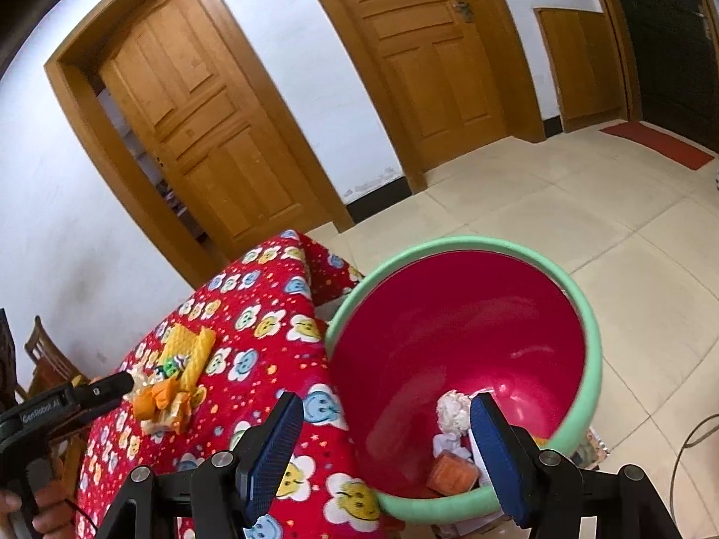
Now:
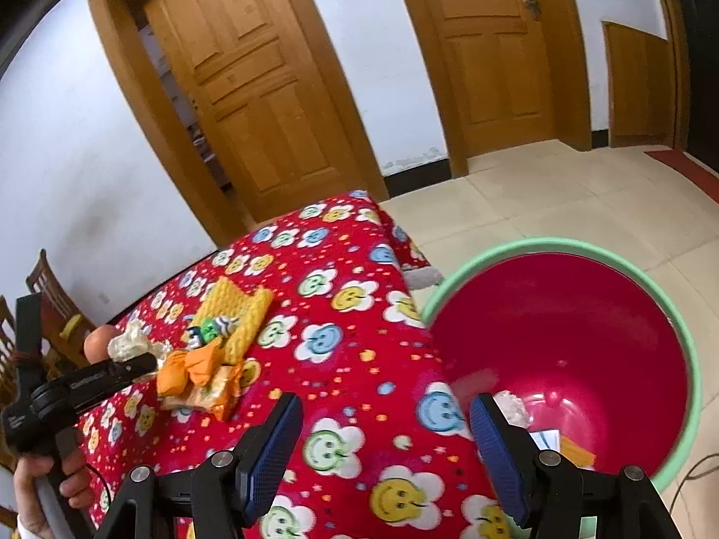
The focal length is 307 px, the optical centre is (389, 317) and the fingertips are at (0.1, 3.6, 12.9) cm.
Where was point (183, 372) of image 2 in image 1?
[151, 400]
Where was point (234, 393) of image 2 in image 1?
[188, 412]
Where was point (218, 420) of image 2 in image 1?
[178, 434]
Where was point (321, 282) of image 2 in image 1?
[250, 317]
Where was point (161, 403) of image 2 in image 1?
[142, 430]
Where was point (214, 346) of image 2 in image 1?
[172, 378]
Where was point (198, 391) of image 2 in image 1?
[162, 414]
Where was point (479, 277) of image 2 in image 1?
[382, 286]
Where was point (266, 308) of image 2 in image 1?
[210, 344]
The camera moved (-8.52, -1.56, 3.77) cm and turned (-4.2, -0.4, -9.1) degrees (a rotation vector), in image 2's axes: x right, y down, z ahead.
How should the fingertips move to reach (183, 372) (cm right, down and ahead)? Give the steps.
Match in image 1: (151, 400)
Lens distortion: too large to triangulate
Depth by eye ≈ 20.0 cm
Right of the camera ≈ -16.3 cm
Down from the camera ≈ 4.3 cm
Offset = (right, down, depth) - fingertips = (-16.3, 4.3, 20.0) - (0.1, 3.6, 12.9) = (-16.4, 0.7, 7.1) cm
Would closing now pinch that exact spot? no
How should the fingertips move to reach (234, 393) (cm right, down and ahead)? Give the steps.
Match in image 1: (188, 412)
Lens distortion: too large to triangulate
Depth by eye ≈ 20.5 cm
Right of the camera ≈ -11.6 cm
Down from the camera ≈ 5.7 cm
Offset = (right, down, depth) - fingertips = (-11.6, 5.7, 20.5) - (0.1, 3.6, 12.9) = (-11.7, 2.1, 7.6) cm
Would closing now pinch that exact spot? no
